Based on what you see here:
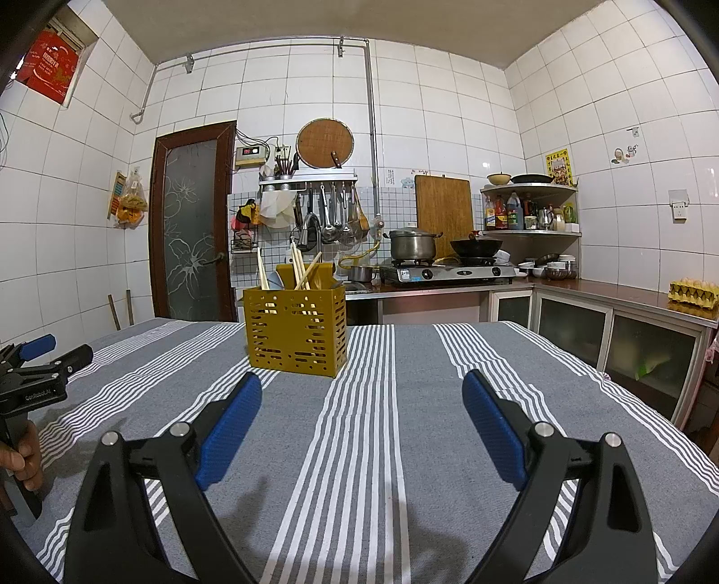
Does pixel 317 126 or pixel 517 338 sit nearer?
pixel 517 338

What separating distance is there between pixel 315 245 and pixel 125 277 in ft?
4.612

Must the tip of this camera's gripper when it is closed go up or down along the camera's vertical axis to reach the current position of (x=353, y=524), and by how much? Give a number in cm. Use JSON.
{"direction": "down", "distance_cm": 11.9}

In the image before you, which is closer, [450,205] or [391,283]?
[391,283]

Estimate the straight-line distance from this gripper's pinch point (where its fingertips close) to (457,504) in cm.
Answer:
13.6

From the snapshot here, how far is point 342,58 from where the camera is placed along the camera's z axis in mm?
1470

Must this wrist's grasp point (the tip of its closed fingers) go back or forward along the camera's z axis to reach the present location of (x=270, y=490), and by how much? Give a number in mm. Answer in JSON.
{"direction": "forward", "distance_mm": 40}

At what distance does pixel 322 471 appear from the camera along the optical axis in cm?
19.6

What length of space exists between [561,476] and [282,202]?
61.91 inches

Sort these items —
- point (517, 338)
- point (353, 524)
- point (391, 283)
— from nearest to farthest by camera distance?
1. point (353, 524)
2. point (517, 338)
3. point (391, 283)

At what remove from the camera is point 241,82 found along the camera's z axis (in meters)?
1.382

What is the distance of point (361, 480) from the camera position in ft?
0.605

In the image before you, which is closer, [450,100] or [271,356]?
[271,356]

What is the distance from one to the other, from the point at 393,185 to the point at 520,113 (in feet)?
4.802

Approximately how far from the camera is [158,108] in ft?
4.191

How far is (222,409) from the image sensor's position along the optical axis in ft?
0.277

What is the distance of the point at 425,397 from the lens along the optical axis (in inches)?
12.16

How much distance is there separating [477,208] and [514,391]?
70.99 inches

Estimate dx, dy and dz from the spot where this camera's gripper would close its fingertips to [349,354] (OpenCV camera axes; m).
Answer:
(-0.018, 0.065, 0.336)

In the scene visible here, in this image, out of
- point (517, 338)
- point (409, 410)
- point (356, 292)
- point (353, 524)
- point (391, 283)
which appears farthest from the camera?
point (391, 283)

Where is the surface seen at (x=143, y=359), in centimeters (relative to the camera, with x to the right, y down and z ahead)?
(-41.1, 12.2, 39.6)

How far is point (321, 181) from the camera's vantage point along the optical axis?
1.511 m

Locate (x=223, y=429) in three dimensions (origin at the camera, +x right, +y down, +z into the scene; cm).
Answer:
(-4.6, 4.6, 7.8)

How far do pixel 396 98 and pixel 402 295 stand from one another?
1.461 metres

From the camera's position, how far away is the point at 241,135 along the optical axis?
57.32 inches

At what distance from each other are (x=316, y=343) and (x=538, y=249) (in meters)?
2.069

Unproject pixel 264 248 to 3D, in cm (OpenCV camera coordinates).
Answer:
(-58.1, -28.3, 159.2)
